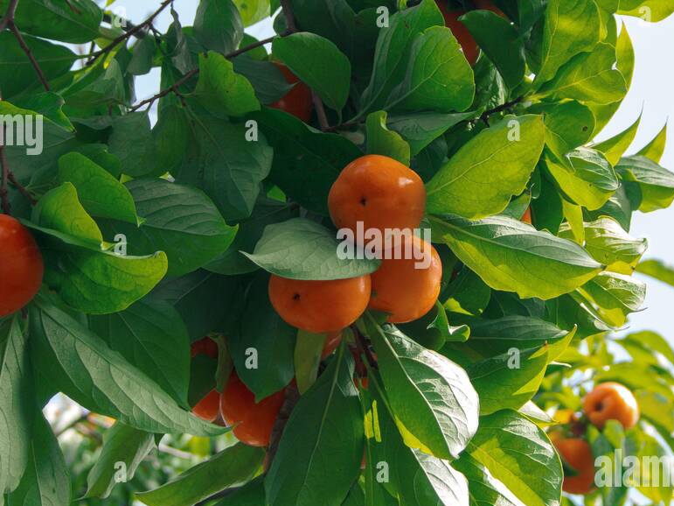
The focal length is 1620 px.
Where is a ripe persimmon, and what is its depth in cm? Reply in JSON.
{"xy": [377, 195], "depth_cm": 106.6}
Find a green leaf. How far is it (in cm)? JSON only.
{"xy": [316, 457], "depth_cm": 112.2}
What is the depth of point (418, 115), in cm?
113.0
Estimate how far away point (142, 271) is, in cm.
101.0
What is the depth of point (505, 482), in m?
1.177
